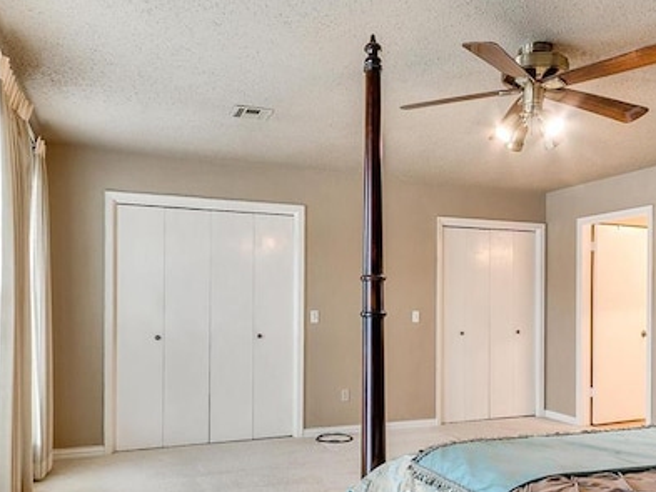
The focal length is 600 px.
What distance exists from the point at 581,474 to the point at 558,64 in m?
1.85

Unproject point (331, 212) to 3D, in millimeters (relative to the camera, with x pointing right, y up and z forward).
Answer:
(40, 284, 5402)

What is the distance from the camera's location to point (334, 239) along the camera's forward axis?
5400 millimetres

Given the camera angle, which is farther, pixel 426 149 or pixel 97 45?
pixel 426 149

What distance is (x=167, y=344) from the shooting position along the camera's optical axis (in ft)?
16.1

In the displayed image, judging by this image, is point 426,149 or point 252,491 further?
point 426,149

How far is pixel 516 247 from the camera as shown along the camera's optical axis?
6025mm

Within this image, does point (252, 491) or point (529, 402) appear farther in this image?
point (529, 402)

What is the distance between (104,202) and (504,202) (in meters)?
3.67

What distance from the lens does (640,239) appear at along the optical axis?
5758 millimetres

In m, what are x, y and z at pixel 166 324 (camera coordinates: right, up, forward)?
(-1.29, -0.64, 4.91)

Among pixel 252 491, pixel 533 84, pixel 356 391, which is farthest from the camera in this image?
pixel 356 391

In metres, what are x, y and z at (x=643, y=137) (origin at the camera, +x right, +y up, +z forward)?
(2.15, 0.73, 4.03)

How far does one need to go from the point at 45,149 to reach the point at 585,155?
158 inches

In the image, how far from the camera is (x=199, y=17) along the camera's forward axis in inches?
100

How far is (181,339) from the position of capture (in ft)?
16.2

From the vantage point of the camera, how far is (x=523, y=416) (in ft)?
19.3

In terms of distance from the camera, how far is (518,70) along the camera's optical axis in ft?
7.80

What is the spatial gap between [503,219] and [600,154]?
1.55m

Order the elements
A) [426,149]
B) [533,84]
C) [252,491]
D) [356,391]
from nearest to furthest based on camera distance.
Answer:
[533,84], [252,491], [426,149], [356,391]

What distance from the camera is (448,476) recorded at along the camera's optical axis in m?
1.51

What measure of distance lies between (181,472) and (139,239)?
6.09 feet

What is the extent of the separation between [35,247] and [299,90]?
6.61ft
